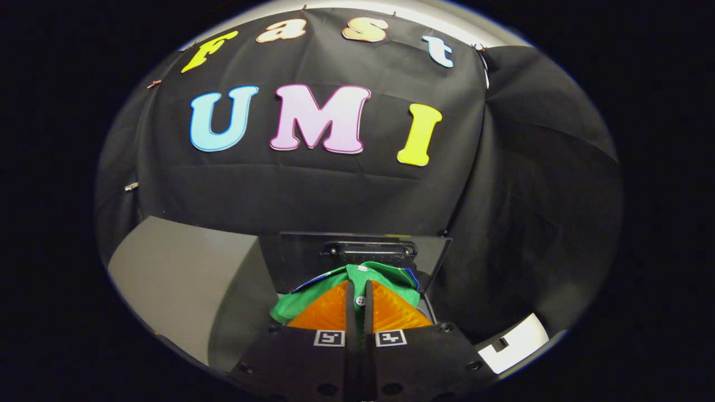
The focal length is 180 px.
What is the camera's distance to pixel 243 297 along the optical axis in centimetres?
22.7

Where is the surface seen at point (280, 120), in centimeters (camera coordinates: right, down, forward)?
(-30.5, -38.1, 56.9)

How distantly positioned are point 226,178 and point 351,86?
66.7 cm

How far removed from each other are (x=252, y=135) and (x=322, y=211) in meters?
0.468

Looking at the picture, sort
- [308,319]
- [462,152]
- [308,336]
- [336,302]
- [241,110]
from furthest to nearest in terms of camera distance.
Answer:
[462,152] > [241,110] > [336,302] > [308,319] > [308,336]

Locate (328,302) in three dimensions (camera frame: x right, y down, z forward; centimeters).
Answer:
(-2.2, 7.2, 10.7)

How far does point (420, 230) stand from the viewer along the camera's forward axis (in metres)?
0.884

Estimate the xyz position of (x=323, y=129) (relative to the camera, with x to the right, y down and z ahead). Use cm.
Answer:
(-14.1, -34.3, 61.9)

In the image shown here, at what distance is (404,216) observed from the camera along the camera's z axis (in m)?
0.836

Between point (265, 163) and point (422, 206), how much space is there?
722 millimetres

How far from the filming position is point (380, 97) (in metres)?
0.592

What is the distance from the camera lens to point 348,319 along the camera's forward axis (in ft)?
0.282

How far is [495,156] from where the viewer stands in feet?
2.160

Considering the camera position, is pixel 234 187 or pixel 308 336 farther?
pixel 234 187

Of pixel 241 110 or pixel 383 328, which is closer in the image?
pixel 383 328

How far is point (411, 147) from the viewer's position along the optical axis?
705 mm

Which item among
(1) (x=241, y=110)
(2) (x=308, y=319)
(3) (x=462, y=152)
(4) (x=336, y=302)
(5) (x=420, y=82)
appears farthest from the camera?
(3) (x=462, y=152)

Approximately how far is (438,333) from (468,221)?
89.4 cm

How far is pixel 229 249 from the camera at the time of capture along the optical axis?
265 millimetres

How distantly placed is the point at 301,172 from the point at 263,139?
8.74 inches

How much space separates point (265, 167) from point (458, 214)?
0.943m

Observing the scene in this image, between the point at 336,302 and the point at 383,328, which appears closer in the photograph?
the point at 383,328

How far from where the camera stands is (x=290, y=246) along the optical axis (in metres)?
0.344
